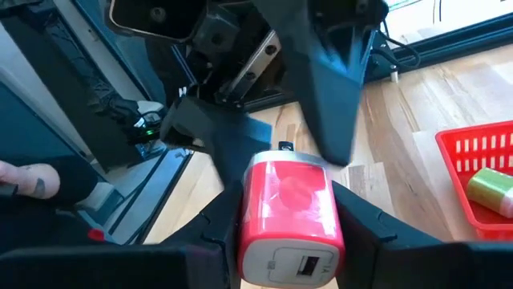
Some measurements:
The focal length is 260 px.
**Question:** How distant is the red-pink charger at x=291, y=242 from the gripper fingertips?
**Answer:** 0.042 m

